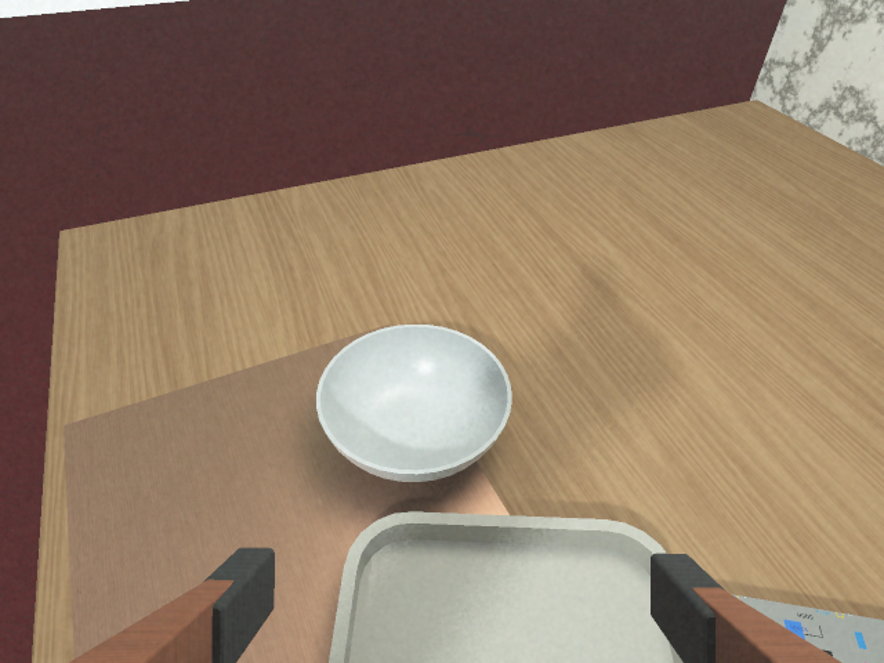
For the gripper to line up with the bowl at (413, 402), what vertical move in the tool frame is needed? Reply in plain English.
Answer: Move 0.2 centimetres up.
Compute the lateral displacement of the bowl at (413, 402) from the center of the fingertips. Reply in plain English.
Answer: From here, 3.7 centimetres to the left.
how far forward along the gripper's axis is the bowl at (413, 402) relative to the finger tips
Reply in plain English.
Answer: About 34.5 centimetres along the axis.
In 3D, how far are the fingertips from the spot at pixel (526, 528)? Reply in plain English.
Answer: 26.4 centimetres in a straight line.
